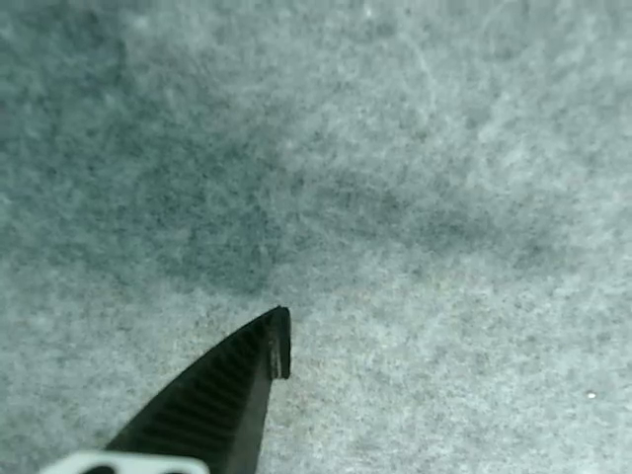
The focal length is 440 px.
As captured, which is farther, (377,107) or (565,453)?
(565,453)

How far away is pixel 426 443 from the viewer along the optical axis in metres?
0.14

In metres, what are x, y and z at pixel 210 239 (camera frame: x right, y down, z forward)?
(-0.032, 0.001, 0.124)

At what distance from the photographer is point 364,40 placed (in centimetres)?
11.0

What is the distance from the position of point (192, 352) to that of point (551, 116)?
12.0cm

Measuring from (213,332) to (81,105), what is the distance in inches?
2.77

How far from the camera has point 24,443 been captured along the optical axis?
0.464 ft

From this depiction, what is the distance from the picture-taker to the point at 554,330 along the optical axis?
0.437ft

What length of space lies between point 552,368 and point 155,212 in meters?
0.13

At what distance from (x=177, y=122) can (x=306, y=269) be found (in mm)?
52

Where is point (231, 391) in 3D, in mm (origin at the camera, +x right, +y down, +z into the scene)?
(-20, 32, 92)

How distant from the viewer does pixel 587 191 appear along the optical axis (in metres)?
0.12

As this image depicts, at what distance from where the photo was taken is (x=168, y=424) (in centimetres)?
8.1

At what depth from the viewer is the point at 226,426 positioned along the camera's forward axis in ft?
0.28

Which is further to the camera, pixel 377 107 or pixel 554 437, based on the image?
pixel 554 437

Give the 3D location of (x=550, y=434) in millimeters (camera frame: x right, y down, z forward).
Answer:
(72, 63, 143)

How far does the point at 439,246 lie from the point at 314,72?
5.7cm

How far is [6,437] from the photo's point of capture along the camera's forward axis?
0.14 metres

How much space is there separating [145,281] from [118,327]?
0.02m

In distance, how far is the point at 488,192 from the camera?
0.396 feet

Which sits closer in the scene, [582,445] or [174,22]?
[174,22]
